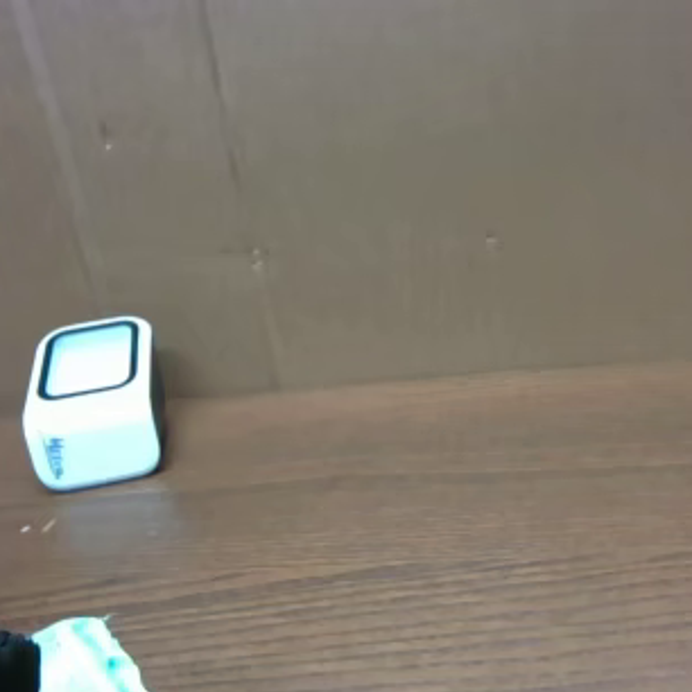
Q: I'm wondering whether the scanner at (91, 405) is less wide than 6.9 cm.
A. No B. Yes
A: A
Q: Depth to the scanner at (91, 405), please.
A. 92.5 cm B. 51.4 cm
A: B
